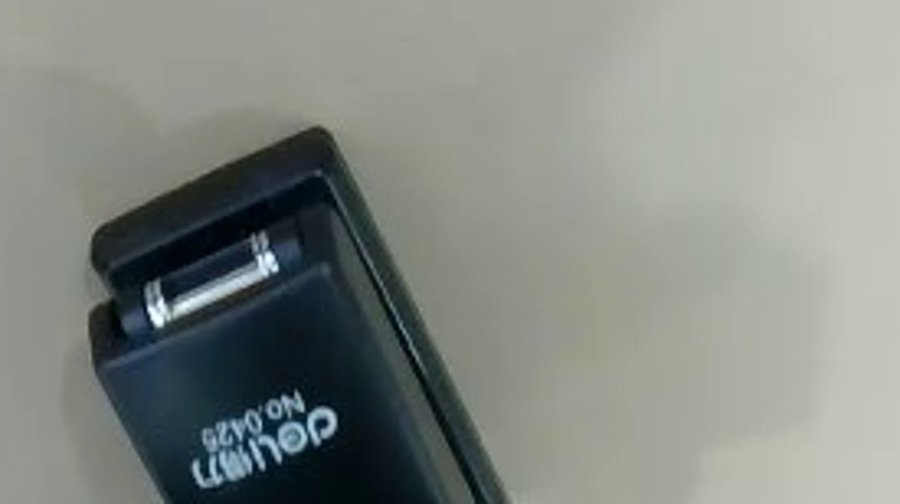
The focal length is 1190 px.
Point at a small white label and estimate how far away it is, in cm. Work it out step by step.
Pixel: (243, 443)
Edge pixels: (190, 468), (328, 409)
Apparent span = sqrt((328 - 190)^2 + (468 - 409)^2) = 150 px
Actual span: about 1.6 cm
Depth = focal length * actual span / apparent span = 1190 * 1.6 / 150 = 12.7 cm
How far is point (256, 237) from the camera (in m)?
0.13
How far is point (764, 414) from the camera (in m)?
0.17
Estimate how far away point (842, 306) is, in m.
0.16
